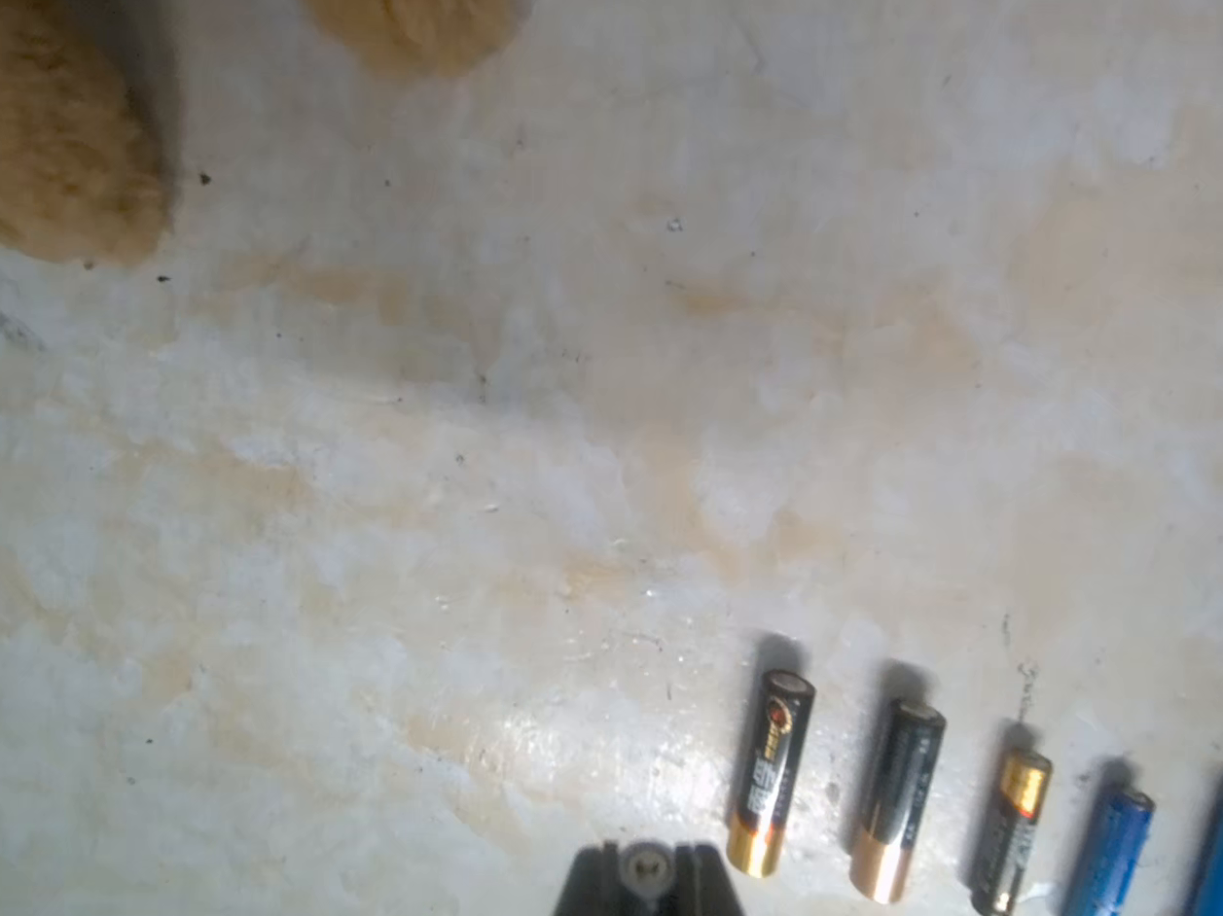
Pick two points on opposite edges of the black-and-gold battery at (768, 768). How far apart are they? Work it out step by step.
Actual span ≈ 5.1 cm
Opposite edges: (746, 873), (790, 672)
Span in the image = √((790 - 746)² + (873 - 672)²) = 206 px
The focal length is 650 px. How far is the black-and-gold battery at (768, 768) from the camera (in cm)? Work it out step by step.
Distance = focal length · actual span / span in the image = 650 · 5.1 / 206 = 16.1 cm
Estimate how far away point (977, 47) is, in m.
0.147
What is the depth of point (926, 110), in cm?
15.0
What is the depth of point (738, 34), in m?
0.150
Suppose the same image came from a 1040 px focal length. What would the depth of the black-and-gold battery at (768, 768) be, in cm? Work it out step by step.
Distance = focal length · actual span / span in the image = 1040 · 5.1 / 206 = 25.7 cm
